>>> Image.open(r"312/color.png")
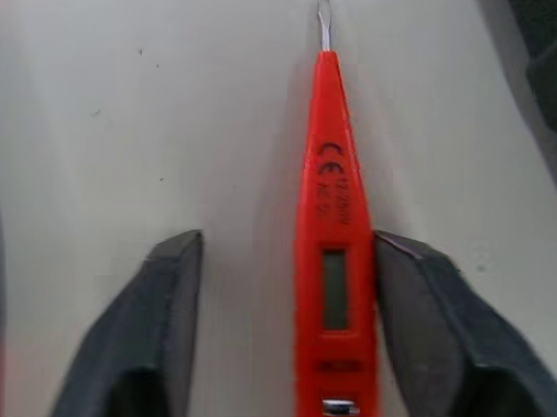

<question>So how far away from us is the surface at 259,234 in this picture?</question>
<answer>Depth: 0.104 m.</answer>
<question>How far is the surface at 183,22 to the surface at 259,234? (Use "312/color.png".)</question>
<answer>Best guess: 0.060 m.</answer>
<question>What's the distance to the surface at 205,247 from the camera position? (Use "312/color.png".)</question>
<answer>It's about 0.104 m away.</answer>
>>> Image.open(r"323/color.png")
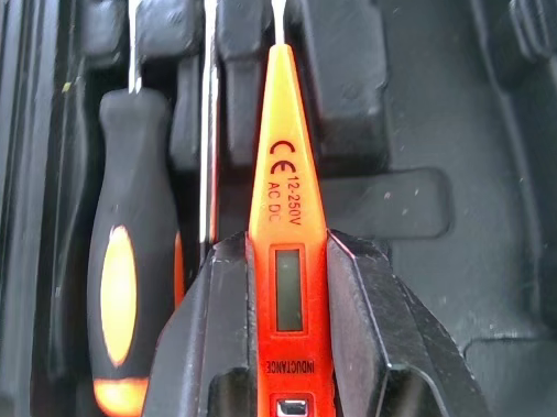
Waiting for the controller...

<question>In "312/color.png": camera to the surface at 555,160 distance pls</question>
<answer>0.110 m from the camera.</answer>
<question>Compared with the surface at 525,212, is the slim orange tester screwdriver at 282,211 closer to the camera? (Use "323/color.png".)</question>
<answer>yes</answer>
